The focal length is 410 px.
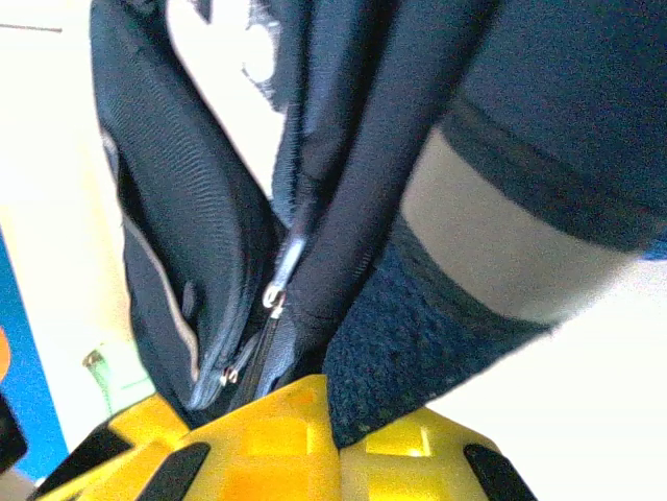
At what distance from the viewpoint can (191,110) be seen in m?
0.162

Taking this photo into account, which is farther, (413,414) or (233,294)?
(233,294)

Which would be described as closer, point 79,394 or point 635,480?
point 635,480

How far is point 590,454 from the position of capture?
129 millimetres

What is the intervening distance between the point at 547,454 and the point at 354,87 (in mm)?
138

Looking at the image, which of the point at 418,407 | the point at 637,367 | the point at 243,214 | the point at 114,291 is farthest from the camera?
the point at 114,291

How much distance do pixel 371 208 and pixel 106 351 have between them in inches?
22.93

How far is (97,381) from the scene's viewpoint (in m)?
0.494

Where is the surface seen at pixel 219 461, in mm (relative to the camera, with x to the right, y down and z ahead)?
(-16, 31, 59)

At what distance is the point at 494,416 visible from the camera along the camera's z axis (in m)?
0.155

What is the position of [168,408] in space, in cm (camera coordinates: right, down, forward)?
(-11.1, 10.8, 27.8)

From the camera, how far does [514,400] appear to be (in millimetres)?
146

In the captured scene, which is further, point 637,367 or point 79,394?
point 79,394

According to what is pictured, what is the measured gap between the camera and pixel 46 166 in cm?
60.4

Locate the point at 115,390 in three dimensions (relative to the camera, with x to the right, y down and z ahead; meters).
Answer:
(-0.252, 0.163, 0.473)

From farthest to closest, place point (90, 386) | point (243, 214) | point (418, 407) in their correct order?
point (90, 386) > point (243, 214) > point (418, 407)

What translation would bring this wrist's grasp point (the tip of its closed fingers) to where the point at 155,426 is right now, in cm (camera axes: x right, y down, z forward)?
(-12.0, 8.4, 17.9)

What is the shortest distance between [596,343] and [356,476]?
9.9 centimetres

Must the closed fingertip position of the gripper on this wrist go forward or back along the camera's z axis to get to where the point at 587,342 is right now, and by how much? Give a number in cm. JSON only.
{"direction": "forward", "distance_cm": 2.8}

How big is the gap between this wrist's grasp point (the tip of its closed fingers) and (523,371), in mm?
81

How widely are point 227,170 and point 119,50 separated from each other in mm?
112

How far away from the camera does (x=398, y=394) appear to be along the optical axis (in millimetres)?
67

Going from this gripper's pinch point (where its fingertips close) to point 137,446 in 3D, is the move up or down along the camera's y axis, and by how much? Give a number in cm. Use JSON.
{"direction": "down", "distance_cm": 9.6}

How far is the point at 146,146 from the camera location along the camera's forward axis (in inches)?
7.77

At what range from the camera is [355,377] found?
0.073 metres

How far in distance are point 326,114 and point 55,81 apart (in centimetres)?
69.9

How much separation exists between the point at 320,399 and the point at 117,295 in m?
0.677
